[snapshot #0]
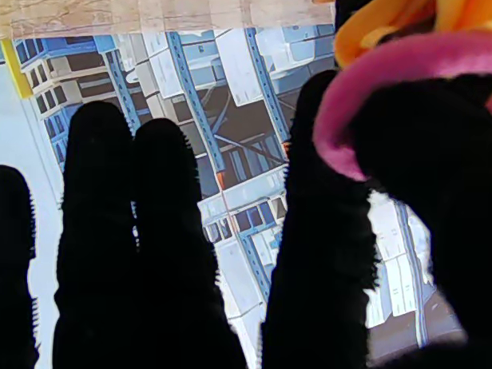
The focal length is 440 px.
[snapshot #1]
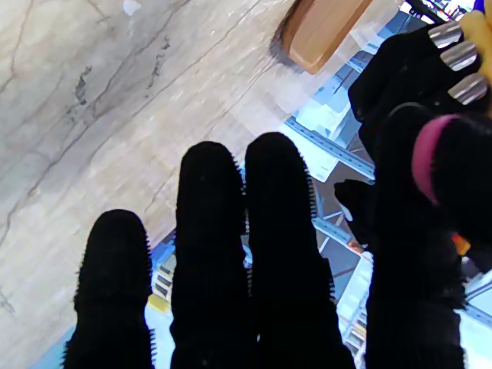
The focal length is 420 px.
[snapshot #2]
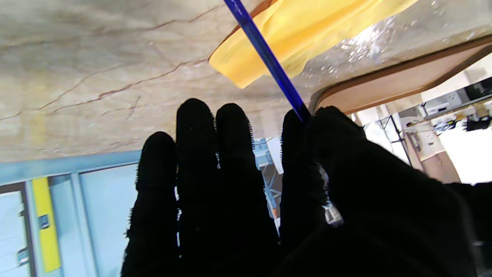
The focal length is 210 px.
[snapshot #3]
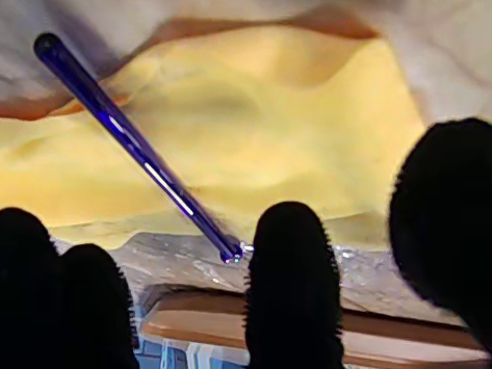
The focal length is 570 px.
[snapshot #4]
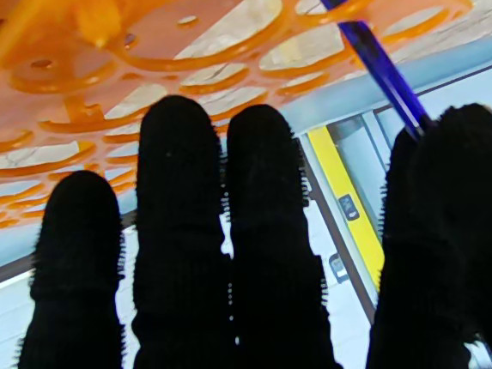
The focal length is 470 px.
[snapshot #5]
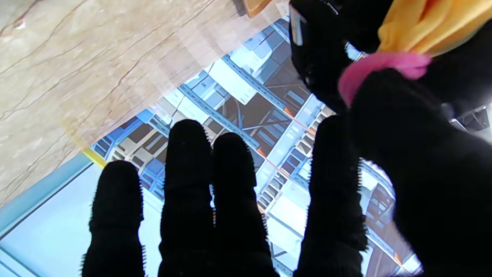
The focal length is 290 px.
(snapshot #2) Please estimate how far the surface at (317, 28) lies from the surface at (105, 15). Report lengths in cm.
Close to 17 cm.
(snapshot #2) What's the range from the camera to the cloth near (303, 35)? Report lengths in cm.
The depth is 20 cm.
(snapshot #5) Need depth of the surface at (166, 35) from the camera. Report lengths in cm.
Depth: 34 cm.
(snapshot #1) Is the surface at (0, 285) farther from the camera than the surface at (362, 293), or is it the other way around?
The surface at (362, 293) lies farther out.
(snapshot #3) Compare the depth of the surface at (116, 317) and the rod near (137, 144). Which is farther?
It would be the rod near (137, 144).
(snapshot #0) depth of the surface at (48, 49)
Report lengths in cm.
I'd estimate 45 cm.
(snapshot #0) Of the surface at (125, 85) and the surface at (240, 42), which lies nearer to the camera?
The surface at (125, 85), I think.
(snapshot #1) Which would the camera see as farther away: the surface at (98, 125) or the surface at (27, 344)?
The surface at (27, 344).
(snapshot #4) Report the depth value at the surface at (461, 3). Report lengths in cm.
Roughly 11 cm from the viewpoint.
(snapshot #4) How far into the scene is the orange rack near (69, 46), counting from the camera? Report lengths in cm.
8 cm.
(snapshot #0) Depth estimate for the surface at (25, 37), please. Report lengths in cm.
Approximately 41 cm.
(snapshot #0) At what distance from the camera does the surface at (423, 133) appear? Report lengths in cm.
Approximately 8 cm.
